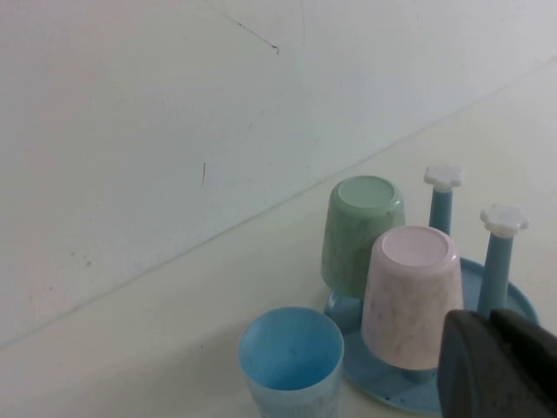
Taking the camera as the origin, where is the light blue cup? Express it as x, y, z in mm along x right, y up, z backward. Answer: (13, -113, -442)
